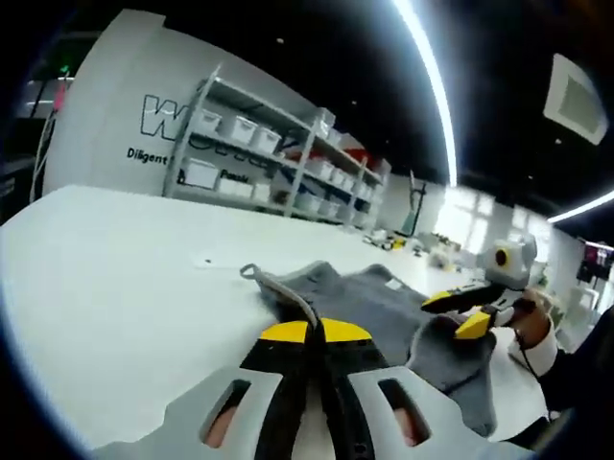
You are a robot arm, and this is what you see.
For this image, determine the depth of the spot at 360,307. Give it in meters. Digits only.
0.30
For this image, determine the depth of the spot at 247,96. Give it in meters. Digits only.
1.76
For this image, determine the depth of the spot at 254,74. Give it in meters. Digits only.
2.23
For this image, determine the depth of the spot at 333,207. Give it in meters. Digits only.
3.62
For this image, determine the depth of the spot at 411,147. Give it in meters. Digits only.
3.94
